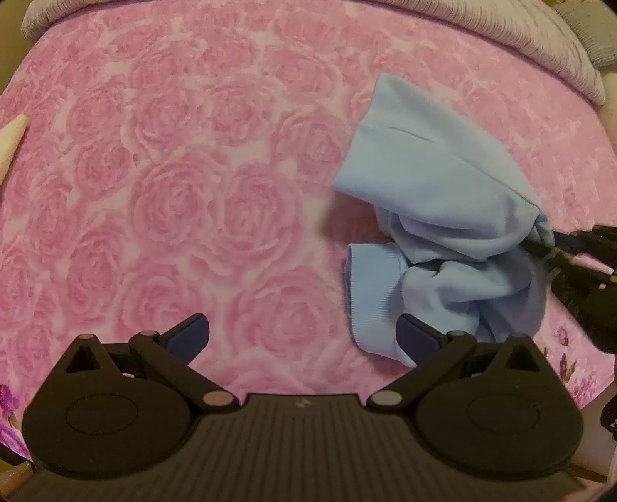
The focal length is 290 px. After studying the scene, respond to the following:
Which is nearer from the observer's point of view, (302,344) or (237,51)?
(302,344)

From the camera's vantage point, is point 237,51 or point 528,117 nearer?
point 237,51

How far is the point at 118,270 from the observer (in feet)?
0.876

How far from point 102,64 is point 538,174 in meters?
0.872

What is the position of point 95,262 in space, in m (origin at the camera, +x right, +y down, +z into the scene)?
(-0.239, 0.016, 0.263)

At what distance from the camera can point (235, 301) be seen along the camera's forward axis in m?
0.283

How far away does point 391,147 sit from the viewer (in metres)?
0.224

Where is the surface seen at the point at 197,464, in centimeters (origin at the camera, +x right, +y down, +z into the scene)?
(-2.0, 4.0, 3.9)

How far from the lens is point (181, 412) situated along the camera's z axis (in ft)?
0.174

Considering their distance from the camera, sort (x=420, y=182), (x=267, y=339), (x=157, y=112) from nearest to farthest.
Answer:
1. (x=420, y=182)
2. (x=267, y=339)
3. (x=157, y=112)

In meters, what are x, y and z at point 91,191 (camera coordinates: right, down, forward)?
(-0.270, -0.072, 0.282)

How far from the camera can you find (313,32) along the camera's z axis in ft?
1.330

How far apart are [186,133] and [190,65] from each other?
0.472ft

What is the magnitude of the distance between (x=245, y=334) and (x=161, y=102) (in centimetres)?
32.9

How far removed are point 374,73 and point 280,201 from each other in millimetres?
288

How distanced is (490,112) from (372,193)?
0.446m

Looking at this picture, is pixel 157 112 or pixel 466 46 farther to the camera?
pixel 466 46

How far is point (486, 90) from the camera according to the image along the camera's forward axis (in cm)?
45.4

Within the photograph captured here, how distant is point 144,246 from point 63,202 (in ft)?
0.501

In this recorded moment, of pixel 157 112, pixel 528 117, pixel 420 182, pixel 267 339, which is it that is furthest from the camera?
pixel 528 117

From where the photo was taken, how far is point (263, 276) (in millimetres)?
295

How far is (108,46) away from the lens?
34.7 centimetres

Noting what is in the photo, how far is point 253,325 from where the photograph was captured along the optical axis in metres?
0.279
